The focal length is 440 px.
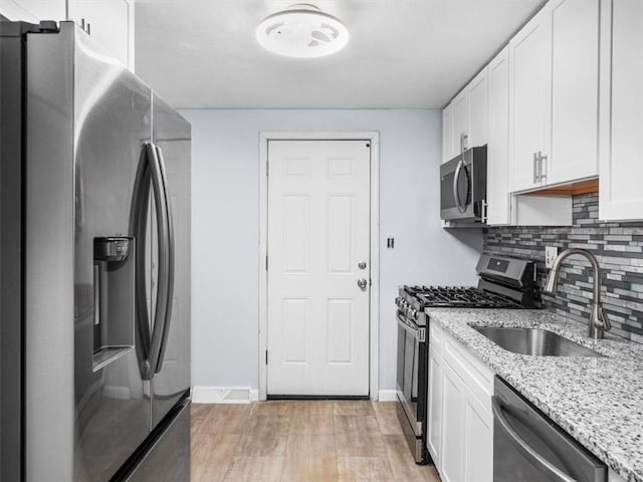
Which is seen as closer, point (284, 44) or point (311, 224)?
point (284, 44)

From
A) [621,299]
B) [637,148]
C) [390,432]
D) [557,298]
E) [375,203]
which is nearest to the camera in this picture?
[637,148]

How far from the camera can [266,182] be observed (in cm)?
356

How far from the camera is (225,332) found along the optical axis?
358 centimetres

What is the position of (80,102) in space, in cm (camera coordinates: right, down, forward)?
(-53, -30, 97)

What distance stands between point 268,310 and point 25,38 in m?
2.83

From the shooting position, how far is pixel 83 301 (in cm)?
97

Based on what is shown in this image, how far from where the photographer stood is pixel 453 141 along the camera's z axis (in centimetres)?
322

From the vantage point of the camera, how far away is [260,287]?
11.7 ft

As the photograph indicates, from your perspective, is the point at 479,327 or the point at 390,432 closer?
the point at 479,327

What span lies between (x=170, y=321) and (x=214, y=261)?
2.19 meters

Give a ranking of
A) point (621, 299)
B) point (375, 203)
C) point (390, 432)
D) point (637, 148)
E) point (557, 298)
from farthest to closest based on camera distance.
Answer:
point (375, 203) → point (390, 432) → point (557, 298) → point (621, 299) → point (637, 148)

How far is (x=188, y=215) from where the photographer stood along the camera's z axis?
167 centimetres

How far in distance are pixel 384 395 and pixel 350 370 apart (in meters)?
0.33

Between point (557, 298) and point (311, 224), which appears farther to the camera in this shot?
point (311, 224)

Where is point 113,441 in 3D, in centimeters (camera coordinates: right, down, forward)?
(-52, 50, 111)

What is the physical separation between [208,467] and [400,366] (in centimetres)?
138

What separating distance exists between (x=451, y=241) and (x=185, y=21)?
248cm

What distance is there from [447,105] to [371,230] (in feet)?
3.70

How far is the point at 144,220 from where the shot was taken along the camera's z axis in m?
1.25

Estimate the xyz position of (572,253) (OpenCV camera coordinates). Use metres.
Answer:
(1.01, 0.05, 1.78)

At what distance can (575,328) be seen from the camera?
2010mm

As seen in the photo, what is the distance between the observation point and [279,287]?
11.8 ft
